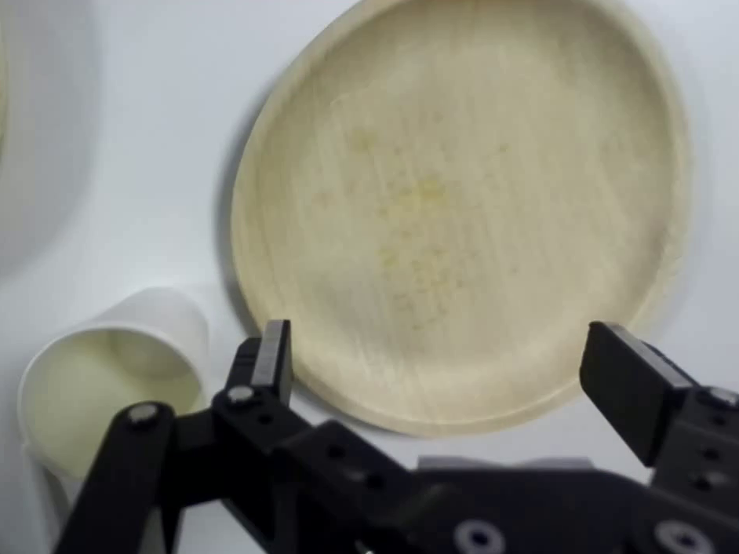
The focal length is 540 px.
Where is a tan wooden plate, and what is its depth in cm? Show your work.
Position in the image: (460, 198)
Edge pixels: (232, 213), (686, 213)
Size in the image = 686 - 232 = 454 px
Physical size: about 25.2 cm
Depth = focal length * physical size / size in the image = 540 * 25.2 / 454 = 30.0 cm
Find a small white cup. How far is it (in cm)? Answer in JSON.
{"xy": [125, 359], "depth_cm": 31.2}
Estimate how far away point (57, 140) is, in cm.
27.8
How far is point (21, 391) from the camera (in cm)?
21.6
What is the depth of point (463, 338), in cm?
32.4
